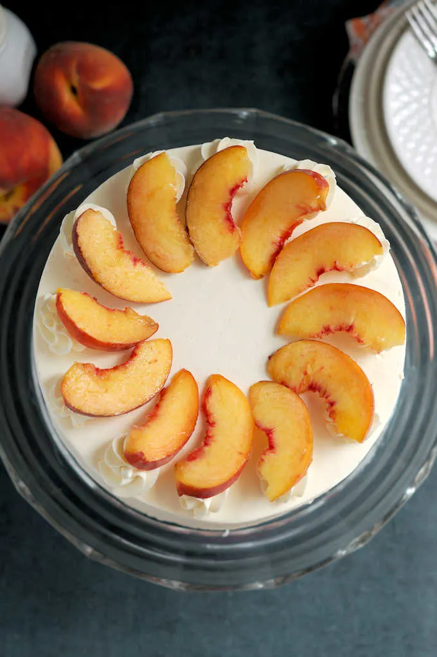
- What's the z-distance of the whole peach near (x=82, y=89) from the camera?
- 65.2 cm
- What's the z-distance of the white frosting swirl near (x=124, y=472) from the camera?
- 55.1 cm
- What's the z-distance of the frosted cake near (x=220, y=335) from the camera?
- 57.9 cm
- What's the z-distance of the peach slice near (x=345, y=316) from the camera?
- 56.2 cm
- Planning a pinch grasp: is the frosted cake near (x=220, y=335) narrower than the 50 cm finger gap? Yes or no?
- yes
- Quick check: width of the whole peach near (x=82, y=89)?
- 6.5 cm
